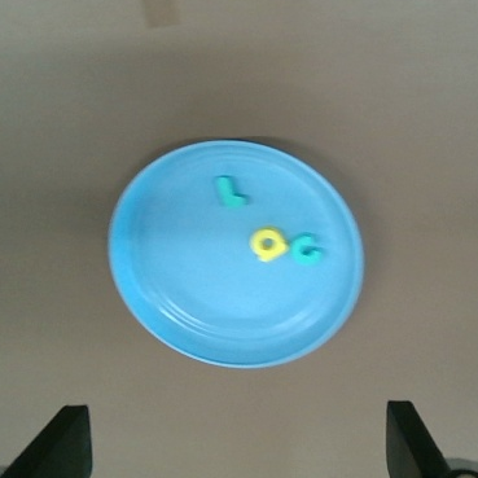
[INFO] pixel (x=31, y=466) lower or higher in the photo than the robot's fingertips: Lower
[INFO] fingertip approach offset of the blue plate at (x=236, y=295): 0.259 m
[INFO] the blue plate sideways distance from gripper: Left: 0.021 m
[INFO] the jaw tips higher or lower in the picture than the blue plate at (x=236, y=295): Lower
